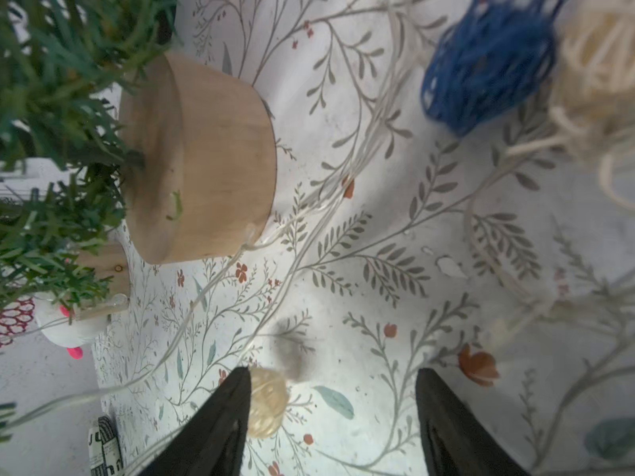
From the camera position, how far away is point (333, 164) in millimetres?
124

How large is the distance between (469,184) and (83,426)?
871 millimetres

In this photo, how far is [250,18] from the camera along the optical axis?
0.158 metres

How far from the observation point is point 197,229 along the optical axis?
136mm

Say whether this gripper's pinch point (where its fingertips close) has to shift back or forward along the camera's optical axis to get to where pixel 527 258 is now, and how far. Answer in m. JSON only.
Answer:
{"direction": "back", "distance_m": 0.018}

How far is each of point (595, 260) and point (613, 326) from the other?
0.056ft

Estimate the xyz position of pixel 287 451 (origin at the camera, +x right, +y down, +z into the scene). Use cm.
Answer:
(-1.8, 12.1, 16.6)

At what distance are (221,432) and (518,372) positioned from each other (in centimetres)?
9.2

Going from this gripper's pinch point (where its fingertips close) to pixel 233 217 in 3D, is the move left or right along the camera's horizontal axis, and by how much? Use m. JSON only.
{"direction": "left", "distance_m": 0.051}

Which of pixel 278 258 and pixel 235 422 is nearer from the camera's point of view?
pixel 235 422

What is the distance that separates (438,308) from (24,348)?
2.906 feet

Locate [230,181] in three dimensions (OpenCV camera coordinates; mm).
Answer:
(-43, -27, 135)

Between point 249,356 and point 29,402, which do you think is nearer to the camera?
point 249,356

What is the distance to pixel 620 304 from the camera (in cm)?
6.6

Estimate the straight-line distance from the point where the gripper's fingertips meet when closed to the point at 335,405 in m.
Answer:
0.050

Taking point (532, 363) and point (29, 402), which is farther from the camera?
point (29, 402)

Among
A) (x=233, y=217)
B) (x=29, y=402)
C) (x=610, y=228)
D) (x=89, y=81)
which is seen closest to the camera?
(x=610, y=228)

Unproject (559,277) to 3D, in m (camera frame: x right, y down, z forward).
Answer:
(0.071, 0.011, 0.073)

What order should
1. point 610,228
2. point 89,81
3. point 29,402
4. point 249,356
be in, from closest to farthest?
point 610,228, point 89,81, point 249,356, point 29,402

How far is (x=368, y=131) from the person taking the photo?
109 mm

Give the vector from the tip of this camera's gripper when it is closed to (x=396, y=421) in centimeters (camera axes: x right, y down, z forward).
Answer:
(2.8, 2.4, 1.8)

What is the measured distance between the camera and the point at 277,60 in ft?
0.475

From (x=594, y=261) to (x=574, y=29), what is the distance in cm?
5.8

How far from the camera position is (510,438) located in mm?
85

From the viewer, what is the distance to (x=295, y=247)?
0.148m

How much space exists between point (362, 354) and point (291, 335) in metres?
0.049

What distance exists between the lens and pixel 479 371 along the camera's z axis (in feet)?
0.293
